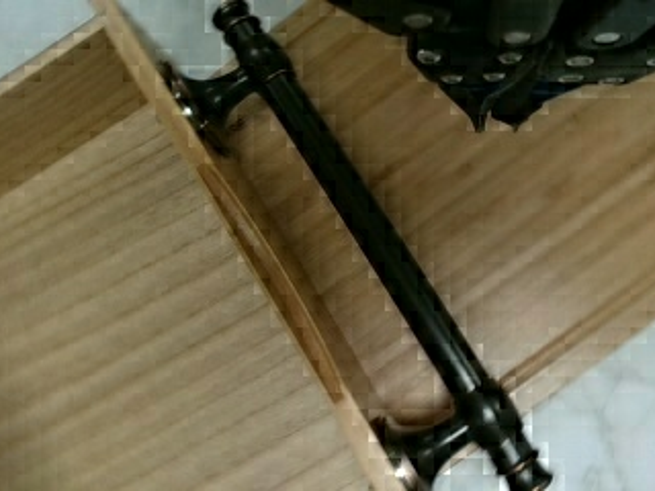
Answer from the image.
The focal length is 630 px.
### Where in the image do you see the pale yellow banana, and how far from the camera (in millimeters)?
I don't see a pale yellow banana.

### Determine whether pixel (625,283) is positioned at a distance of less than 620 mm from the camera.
yes

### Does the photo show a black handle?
yes

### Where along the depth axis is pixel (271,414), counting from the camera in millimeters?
about 376 mm

